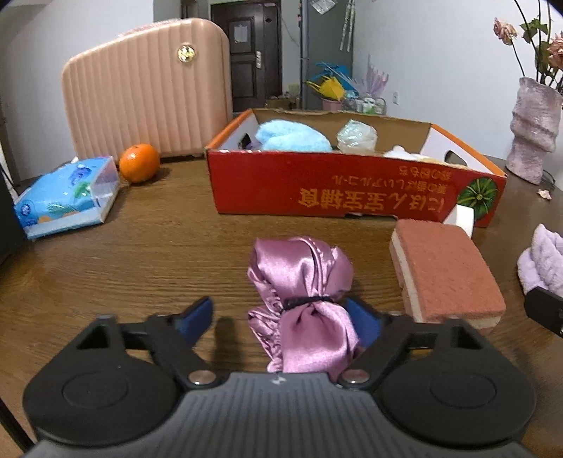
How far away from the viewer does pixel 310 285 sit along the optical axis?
135 millimetres

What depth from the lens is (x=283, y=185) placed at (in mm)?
241

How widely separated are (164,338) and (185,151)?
0.374m

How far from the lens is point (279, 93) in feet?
13.503

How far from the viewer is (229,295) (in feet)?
0.608

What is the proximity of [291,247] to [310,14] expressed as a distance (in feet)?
9.795

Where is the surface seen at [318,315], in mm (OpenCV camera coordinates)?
(19, 38, 122)

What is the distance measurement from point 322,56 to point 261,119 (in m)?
2.612

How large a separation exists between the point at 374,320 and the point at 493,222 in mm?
288

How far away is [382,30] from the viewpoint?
1465mm

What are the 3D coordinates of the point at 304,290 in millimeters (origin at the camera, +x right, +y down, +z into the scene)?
(13, 28, 133)

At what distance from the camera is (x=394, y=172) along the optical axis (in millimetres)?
221

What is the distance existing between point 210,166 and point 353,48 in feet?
9.508

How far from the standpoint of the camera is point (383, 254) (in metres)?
0.217

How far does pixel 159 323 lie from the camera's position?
0.290ft

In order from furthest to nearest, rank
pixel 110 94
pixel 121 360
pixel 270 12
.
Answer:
pixel 270 12, pixel 110 94, pixel 121 360

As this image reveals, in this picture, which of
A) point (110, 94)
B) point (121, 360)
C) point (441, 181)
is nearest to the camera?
point (121, 360)

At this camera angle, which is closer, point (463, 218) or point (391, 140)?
point (463, 218)

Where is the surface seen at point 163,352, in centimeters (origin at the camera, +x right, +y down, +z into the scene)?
(-3.5, 3.5, 6.9)

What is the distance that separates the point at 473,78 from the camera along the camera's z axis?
0.717 metres

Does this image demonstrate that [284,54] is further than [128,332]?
Yes

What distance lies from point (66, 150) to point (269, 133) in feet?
11.451

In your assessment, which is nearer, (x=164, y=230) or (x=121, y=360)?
(x=121, y=360)
